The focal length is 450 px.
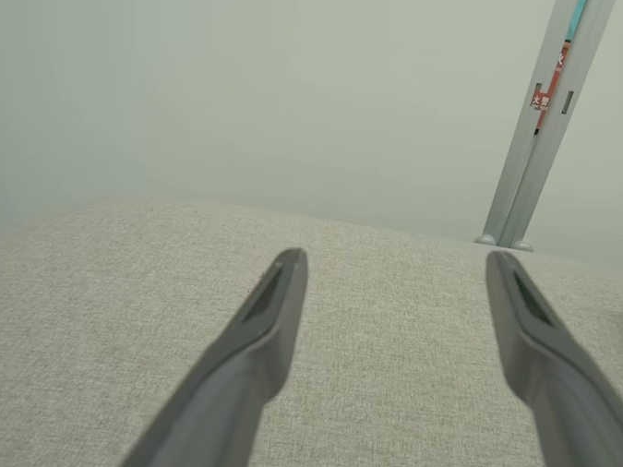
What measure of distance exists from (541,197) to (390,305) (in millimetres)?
513

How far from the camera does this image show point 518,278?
89 mm

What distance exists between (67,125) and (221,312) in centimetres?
61.9

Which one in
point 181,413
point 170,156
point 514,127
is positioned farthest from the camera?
point 170,156

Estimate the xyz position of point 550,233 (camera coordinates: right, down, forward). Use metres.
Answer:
(0.416, 0.000, 0.731)

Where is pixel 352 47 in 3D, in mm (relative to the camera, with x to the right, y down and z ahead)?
(61, -270, 652)

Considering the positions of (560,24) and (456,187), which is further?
(456,187)

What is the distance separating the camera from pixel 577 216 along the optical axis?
708mm

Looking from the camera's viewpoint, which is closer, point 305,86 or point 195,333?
point 195,333

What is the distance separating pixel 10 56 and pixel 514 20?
75.4cm

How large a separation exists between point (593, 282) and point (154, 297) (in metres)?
0.380

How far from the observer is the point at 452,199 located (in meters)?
0.732

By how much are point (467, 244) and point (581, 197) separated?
37.9 centimetres

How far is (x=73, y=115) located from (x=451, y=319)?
707 millimetres

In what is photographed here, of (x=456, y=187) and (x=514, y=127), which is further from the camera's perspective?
(x=456, y=187)

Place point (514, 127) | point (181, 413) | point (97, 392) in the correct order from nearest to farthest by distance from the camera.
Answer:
point (181, 413) < point (97, 392) < point (514, 127)

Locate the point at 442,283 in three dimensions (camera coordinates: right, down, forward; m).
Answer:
(0.110, 0.042, 0.363)

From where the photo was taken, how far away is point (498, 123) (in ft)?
2.169

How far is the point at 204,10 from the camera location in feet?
2.186

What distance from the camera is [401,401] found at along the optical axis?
0.825 feet

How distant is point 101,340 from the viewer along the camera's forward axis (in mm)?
288

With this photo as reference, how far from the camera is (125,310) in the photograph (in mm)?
313

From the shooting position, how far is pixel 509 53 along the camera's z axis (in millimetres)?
615
